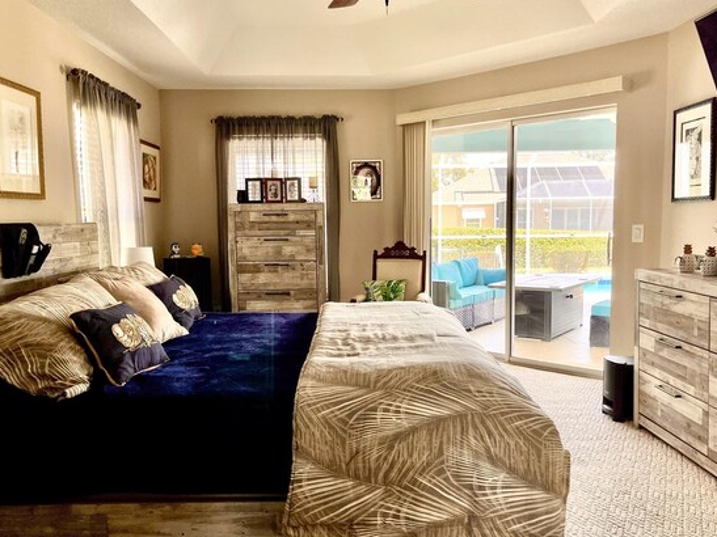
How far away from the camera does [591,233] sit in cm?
478

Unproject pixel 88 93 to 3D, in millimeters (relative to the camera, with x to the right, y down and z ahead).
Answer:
(-1946, -1260, 3974)

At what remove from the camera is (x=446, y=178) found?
562cm

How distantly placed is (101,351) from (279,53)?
12.4 feet

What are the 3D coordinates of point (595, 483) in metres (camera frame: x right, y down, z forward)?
(1.21, 1.10, 2.80)

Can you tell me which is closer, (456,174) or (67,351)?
(67,351)

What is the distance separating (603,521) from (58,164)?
3.81 meters

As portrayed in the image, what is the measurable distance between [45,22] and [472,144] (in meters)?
3.65

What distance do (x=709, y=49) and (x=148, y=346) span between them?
3.42 metres

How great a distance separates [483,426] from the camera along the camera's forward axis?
183cm

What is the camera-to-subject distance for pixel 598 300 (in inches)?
189

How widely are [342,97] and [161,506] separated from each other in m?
4.69

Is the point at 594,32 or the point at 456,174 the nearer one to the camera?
the point at 594,32

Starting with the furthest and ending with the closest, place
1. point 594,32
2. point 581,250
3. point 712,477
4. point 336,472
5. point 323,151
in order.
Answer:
point 323,151
point 581,250
point 594,32
point 712,477
point 336,472

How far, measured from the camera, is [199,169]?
5.79 m

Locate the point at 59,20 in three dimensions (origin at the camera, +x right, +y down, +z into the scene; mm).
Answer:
(-1978, -1643, 3657)

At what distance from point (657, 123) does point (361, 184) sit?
2.79 meters

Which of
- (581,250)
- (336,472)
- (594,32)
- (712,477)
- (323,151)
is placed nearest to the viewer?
(336,472)

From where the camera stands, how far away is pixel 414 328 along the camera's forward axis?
279 centimetres

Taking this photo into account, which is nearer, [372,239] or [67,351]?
[67,351]

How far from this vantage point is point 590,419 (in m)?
3.70

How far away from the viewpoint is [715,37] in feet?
10.2

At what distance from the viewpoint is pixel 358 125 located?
5811 millimetres
